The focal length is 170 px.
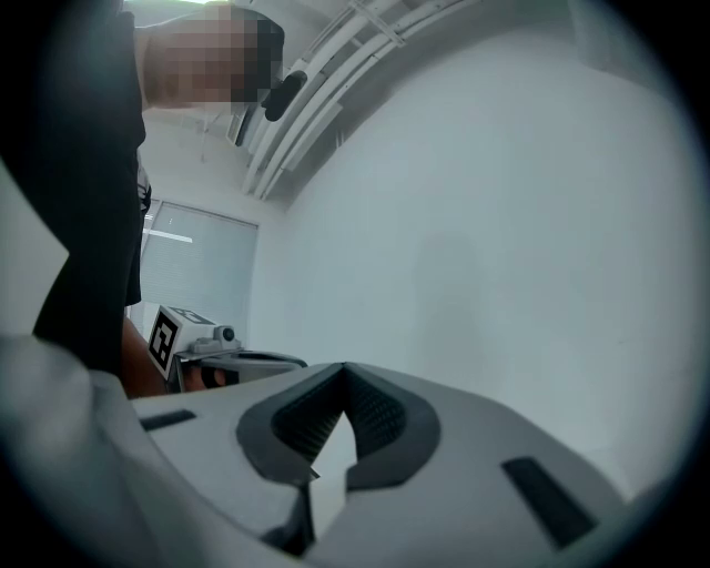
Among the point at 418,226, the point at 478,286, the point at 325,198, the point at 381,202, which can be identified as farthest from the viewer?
the point at 325,198

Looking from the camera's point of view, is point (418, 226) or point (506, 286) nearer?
point (506, 286)

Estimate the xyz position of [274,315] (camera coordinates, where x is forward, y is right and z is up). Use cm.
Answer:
(156.4, -78.4, -32.9)

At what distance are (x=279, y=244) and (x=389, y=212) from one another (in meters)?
1.405

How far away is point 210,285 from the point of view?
4.025 feet

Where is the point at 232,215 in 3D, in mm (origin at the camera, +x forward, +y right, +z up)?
(1408, -1216, 674)

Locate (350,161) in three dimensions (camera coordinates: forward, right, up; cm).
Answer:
(102.0, -2.3, 84.7)

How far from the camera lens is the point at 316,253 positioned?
113.9 centimetres

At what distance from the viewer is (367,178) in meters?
0.862

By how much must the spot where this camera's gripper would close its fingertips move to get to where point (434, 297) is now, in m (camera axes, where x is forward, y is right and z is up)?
(0.434, 0.285, 0.001)

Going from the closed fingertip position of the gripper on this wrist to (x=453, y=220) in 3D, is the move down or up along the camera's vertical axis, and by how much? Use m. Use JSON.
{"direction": "up", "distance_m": 0.270}

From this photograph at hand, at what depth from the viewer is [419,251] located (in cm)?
59.9

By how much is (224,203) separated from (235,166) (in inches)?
20.58

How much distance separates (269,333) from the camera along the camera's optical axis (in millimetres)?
1496

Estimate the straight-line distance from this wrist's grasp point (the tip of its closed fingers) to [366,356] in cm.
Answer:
66.5

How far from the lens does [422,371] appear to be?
0.523 meters

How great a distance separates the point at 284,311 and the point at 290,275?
0.322 meters

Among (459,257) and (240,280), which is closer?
(459,257)

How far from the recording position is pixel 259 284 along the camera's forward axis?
4.979 feet

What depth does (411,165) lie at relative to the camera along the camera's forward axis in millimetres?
654

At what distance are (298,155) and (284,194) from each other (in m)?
0.647

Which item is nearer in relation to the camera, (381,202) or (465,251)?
(465,251)

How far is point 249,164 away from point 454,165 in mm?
2157

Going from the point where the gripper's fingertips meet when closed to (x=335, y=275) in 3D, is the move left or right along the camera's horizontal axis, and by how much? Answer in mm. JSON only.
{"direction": "left", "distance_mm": 94}

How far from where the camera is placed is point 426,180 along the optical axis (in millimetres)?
593

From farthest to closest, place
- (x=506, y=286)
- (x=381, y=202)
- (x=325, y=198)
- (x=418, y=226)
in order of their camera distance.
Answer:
(x=325, y=198) > (x=381, y=202) > (x=418, y=226) > (x=506, y=286)

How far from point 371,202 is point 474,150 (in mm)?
523
